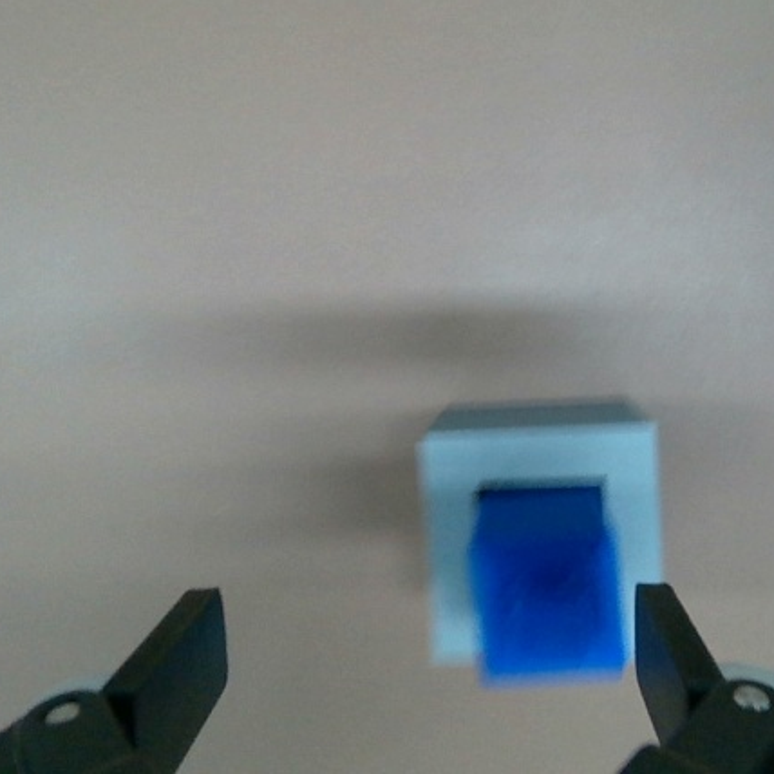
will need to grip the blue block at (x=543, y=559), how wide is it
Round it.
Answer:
2 in
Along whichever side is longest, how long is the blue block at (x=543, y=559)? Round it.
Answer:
3 in
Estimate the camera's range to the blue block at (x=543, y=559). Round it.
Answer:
9 in
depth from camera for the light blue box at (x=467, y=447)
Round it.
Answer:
11 in
